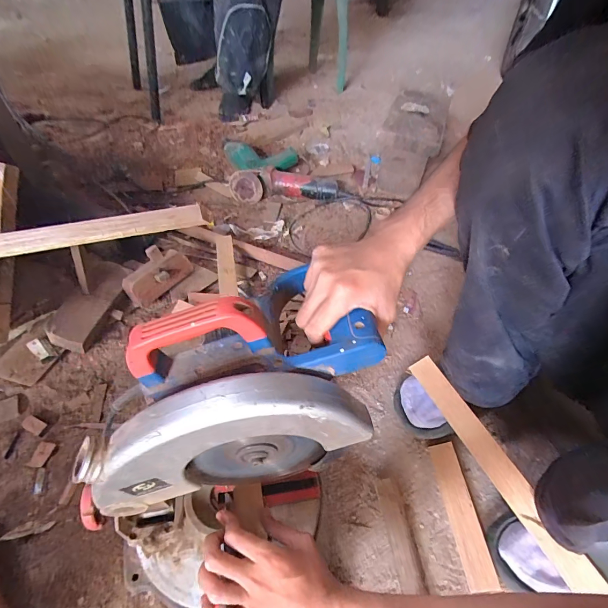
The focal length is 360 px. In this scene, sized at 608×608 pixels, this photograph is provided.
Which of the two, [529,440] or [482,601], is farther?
[529,440]

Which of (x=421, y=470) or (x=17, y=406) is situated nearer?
(x=421, y=470)

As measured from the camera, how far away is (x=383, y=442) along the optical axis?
52.9 centimetres

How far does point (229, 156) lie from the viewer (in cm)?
106.8

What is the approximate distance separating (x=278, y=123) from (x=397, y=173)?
51.5 cm

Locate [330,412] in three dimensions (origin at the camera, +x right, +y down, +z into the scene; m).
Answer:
(0.023, 0.092, 0.292)

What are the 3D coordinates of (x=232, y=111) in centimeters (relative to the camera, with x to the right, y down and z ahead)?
(-27.0, -73.5, 143.8)

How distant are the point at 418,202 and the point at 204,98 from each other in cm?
133.3

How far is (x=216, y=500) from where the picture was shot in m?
0.43

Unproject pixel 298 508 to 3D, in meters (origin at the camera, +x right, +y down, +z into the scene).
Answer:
(-0.006, 0.255, 0.424)

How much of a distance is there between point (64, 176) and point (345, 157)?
792 mm

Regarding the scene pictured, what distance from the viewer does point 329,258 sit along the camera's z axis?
352mm

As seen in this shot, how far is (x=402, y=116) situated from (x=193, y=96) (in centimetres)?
86.4

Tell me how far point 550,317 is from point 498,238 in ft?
0.43

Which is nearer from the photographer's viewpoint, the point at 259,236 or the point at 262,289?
the point at 262,289

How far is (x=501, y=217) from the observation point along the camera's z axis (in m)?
0.28

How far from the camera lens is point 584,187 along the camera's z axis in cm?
24.2

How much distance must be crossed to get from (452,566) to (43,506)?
0.53 metres

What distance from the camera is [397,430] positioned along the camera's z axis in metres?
0.55

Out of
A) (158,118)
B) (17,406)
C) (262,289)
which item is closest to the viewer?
(17,406)

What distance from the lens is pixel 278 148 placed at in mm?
1247

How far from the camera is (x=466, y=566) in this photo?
1.335ft

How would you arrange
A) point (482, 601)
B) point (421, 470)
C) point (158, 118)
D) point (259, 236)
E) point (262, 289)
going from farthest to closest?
point (158, 118) > point (259, 236) > point (262, 289) > point (421, 470) > point (482, 601)
